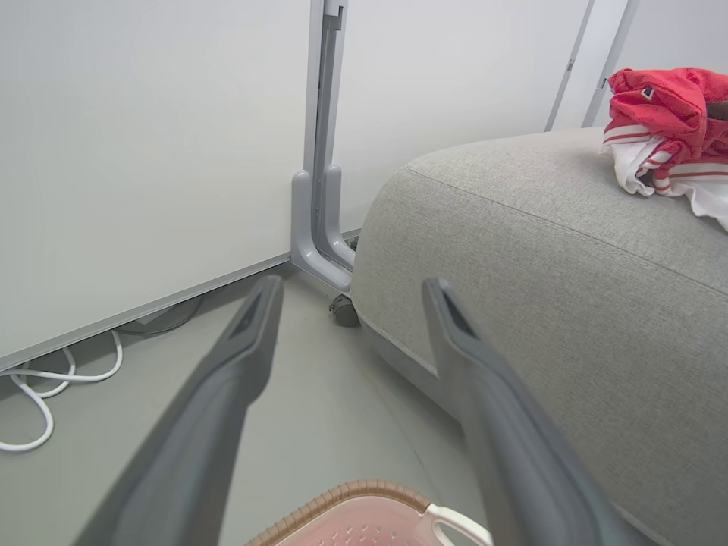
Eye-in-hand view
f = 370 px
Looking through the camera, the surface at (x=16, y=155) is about 368 millimeters away.
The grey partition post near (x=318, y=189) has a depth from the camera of 723 millimeters.
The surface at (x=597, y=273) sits 303 millimeters from the camera.
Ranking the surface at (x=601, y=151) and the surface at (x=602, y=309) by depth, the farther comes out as the surface at (x=601, y=151).
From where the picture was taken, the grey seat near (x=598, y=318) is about 302 millimeters away.
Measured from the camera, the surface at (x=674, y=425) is 277 millimeters away.
